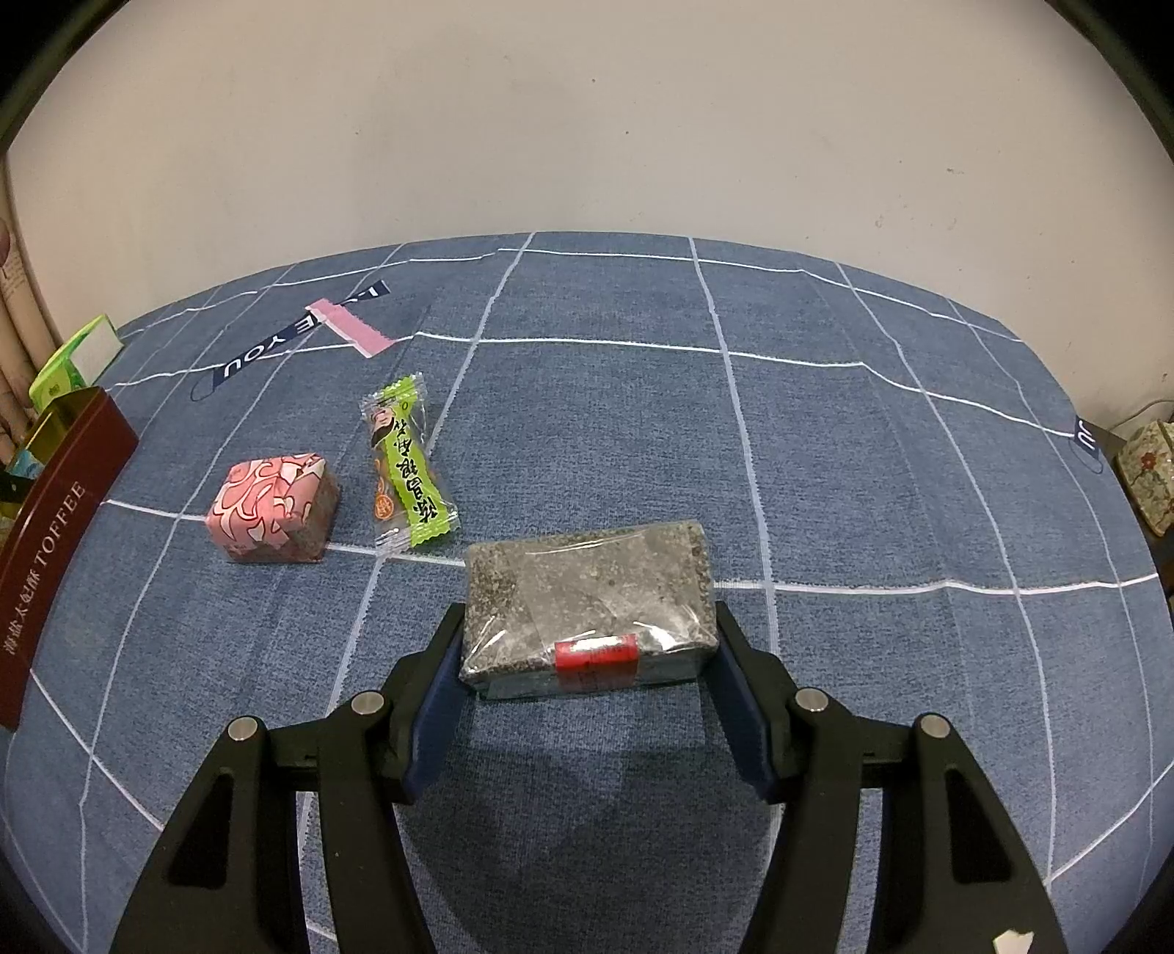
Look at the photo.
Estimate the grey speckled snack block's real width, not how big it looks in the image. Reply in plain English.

About 39 millimeters.

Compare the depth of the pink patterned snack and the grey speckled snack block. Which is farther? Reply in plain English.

The pink patterned snack.

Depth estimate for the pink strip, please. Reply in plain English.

Depth: 223 millimeters.

